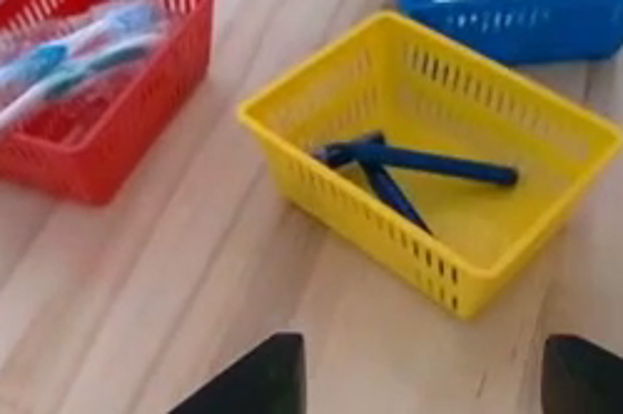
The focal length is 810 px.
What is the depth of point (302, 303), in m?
0.382
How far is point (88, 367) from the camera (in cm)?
36.0
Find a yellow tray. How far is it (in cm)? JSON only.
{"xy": [394, 81], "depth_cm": 45.0}
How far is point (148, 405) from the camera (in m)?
0.348
